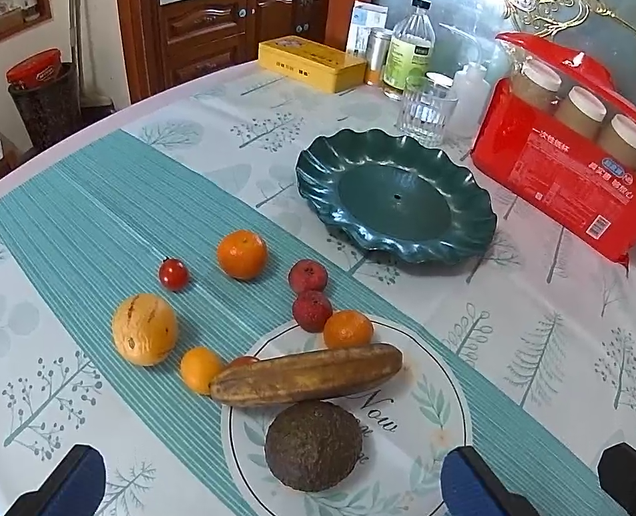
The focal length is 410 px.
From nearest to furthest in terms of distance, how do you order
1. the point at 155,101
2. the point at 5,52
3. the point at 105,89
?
the point at 155,101, the point at 5,52, the point at 105,89

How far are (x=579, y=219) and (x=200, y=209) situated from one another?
1.679 feet

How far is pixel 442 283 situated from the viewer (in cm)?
41.1

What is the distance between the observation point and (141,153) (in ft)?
1.62

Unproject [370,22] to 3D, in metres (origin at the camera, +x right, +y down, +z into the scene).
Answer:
(0.114, -0.468, 0.709)

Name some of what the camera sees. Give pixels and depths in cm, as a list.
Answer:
- green plate [405, 237]: 43.9 cm
- yellow round fruit [143, 328]: 27.3 cm
- brown banana [308, 375]: 25.5 cm
- cherry tomato [173, 273]: 34.3 cm
- larger orange [241, 255]: 35.3 cm
- dark avocado [313, 447]: 22.4 cm

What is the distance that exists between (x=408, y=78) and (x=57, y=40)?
1.35 metres

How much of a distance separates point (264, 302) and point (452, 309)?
0.18 meters

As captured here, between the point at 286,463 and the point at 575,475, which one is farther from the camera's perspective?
the point at 575,475

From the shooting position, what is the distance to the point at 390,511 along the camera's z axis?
254mm

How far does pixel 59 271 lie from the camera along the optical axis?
35.2 centimetres

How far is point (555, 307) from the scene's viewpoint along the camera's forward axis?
422mm

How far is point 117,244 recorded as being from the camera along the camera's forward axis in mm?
384

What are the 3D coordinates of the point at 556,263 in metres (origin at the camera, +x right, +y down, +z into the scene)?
(0.314, -0.007, 0.476)

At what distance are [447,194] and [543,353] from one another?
0.750ft

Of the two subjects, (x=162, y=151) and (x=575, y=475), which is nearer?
(x=575, y=475)

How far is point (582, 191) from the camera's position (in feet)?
1.57

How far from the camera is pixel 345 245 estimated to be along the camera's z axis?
0.42 metres
